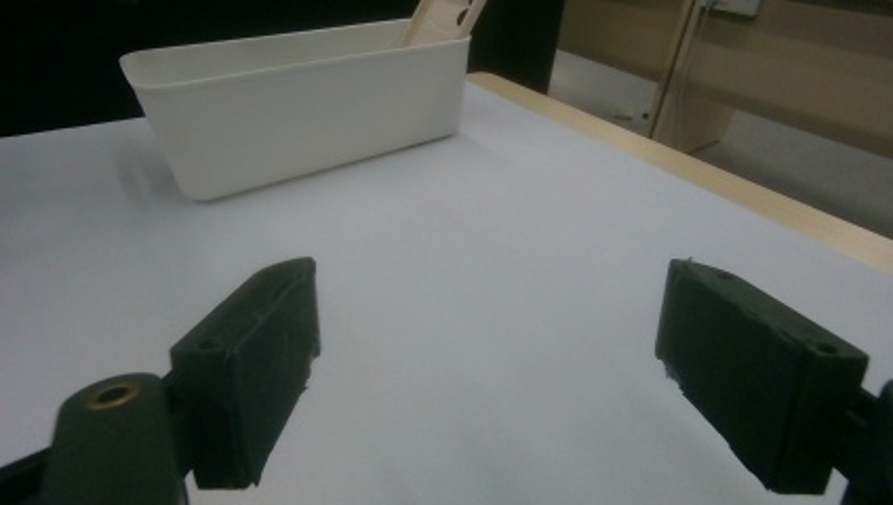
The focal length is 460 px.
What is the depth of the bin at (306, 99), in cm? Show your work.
True span ≈ 26.0 cm
Edges: (153, 129), (466, 73)
Apparent span = √((466 − 153)² + (129 − 73)²) = 318 px
Distance = focal length × true span ÷ apparent span = 460 × 26.0 ÷ 318 = 37.6 cm
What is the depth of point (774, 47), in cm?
139.5
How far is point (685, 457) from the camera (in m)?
0.203
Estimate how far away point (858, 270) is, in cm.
31.0
